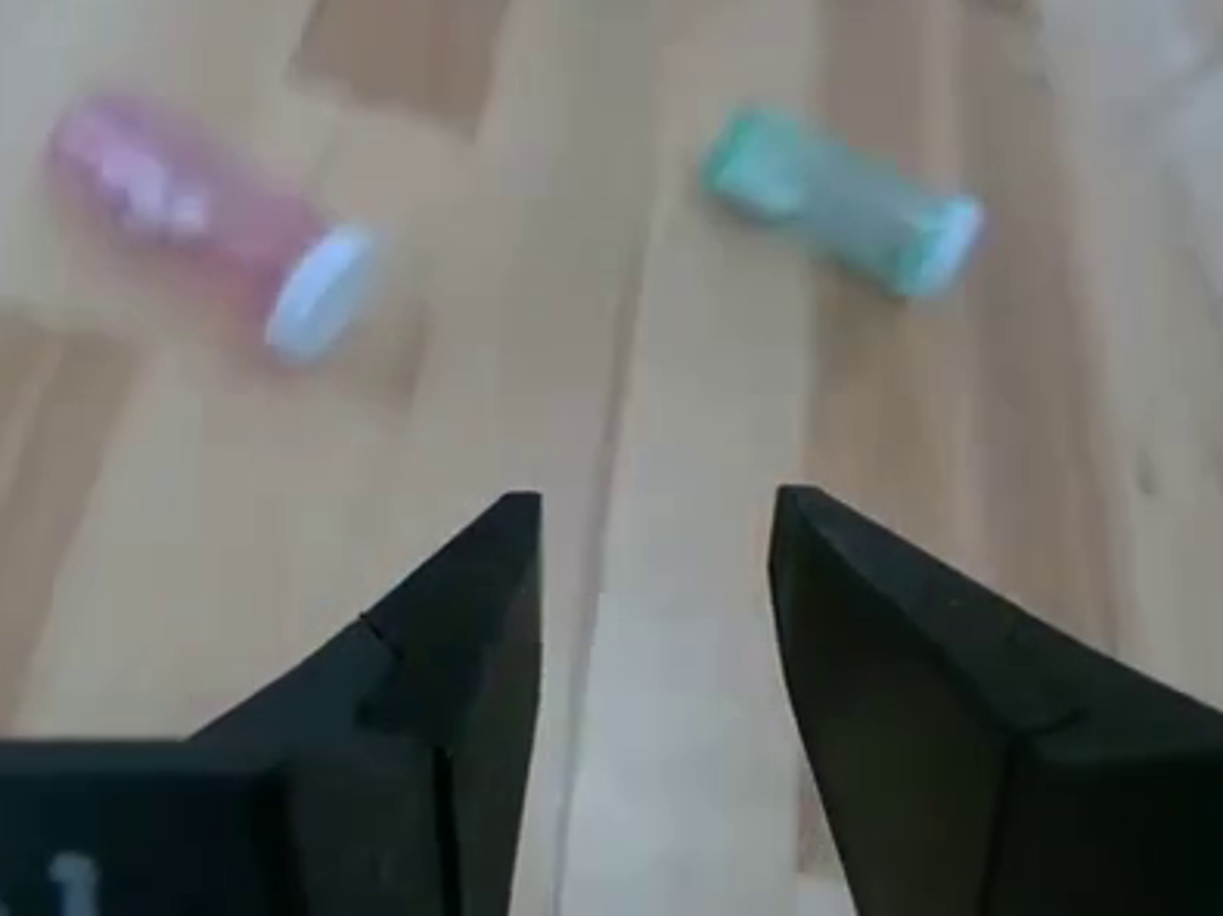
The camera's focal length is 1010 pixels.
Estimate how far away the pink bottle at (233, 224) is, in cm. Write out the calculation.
True size ≈ 6.9 cm
Edge pixels: (81, 106), (352, 318)
Size in the image = √((352 − 81)² + (318 − 106)²) = 344 px
Depth = focal length × true size ÷ size in the image = 1010 × 6.9 ÷ 344 = 20.3 cm
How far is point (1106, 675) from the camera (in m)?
0.065
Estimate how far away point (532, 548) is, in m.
0.091
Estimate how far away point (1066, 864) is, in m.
0.053
